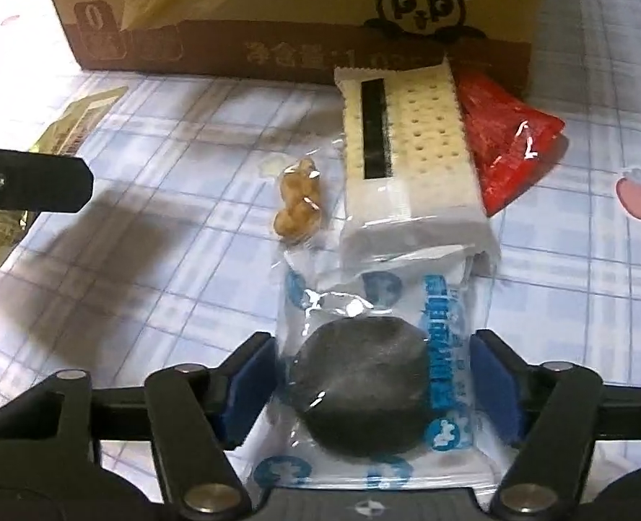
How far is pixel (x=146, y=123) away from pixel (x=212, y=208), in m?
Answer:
About 0.084 metres, straight-line.
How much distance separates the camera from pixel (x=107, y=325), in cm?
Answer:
Around 19.3 centimetres.
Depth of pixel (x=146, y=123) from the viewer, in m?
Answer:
Estimated at 0.271 metres.
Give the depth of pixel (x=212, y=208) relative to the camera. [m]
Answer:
Around 0.223 metres.
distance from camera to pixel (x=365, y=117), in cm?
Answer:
Looks like 20.2 centimetres.
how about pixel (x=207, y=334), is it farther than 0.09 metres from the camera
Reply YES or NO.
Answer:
YES
